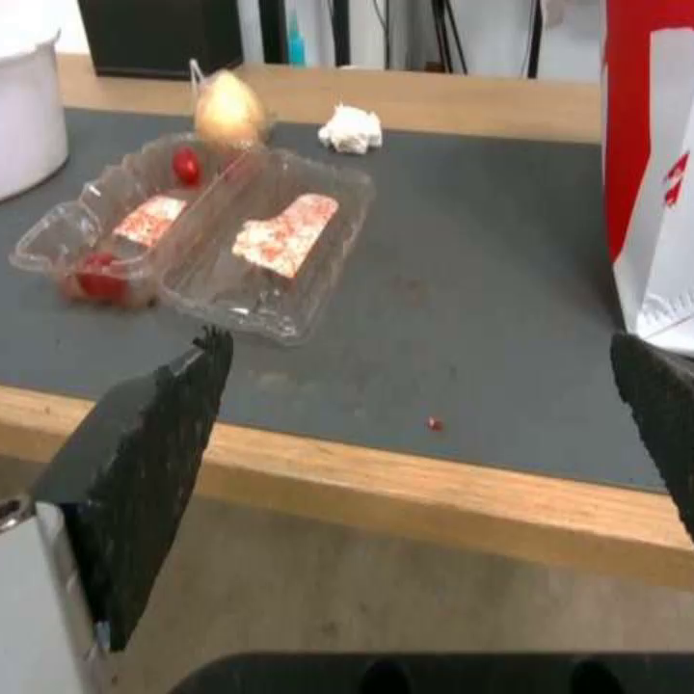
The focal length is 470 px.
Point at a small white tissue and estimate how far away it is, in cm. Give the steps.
Pixel: (352, 131)
Edge pixels: (326, 124), (382, 138)
Size in pixels = √((382 - 326)² + (138 - 124)²) = 58 px
Actual size ≈ 6.3 cm
Distance from the camera = focal length × actual size / size in pixels = 470 × 6.3 / 58 = 51.1 cm
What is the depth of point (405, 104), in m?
0.650
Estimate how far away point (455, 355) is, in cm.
29.2
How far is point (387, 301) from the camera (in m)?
0.331
